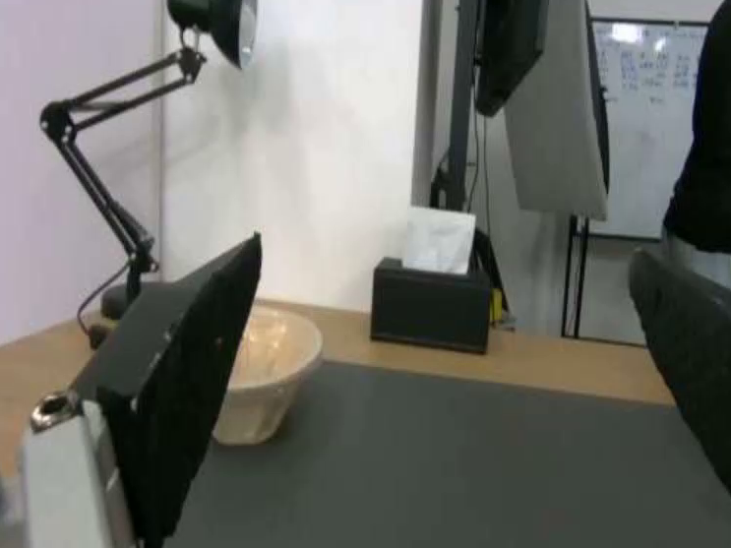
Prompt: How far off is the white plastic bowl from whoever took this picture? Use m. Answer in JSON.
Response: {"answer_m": 0.588}

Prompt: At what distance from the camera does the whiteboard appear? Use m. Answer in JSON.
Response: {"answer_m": 2.581}

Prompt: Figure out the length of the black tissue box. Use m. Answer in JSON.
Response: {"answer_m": 0.193}

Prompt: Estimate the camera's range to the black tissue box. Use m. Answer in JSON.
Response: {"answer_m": 0.792}

